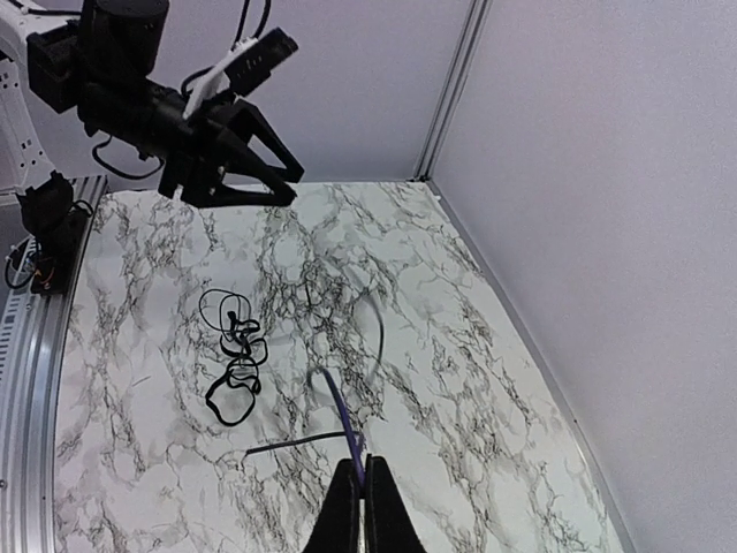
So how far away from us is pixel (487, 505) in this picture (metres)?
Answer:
Approximately 0.423 metres.
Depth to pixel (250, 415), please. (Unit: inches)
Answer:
Approximately 17.8 inches.
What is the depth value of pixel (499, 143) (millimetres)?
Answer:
Approximately 684 millimetres.
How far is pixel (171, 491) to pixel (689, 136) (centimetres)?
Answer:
Approximately 72.7 centimetres.
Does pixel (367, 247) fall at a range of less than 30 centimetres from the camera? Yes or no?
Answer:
No.
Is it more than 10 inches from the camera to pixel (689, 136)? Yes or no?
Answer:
Yes.
